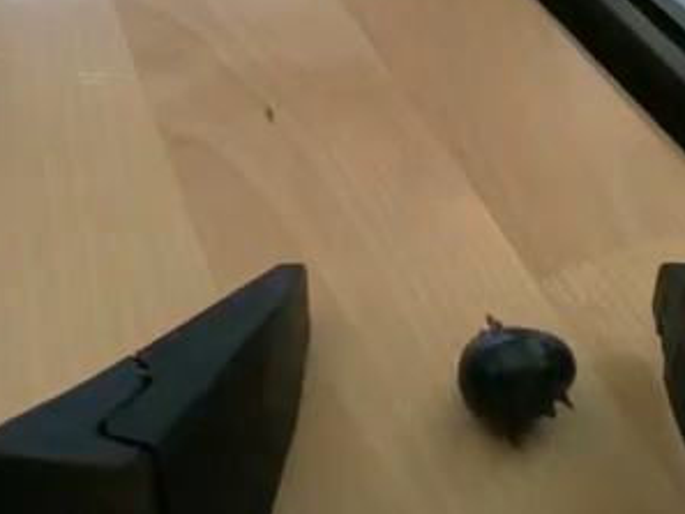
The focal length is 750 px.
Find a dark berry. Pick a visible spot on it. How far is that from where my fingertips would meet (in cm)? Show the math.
Where the fingertips would meet: at (468, 307), depth ≈ 11.0 cm
Dark berry: at (517, 379), depth ≈ 9.8 cm
Forward = object depth − fingertip depth = 9.8 − 11.0 = -1.2 cm
Right of the fingertips ≈ 0.5 cm
Down from the fingertips ≈ 0.8 cm
Distance = √(forward² + right² + down²) = √((-1.2)² + 0.5² + 0.8²) = 1.5 cm
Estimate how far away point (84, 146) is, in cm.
12.9
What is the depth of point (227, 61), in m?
0.148
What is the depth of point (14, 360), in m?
0.101
